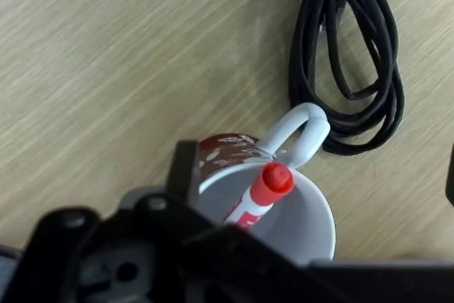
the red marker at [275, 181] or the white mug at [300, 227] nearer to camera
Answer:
red marker
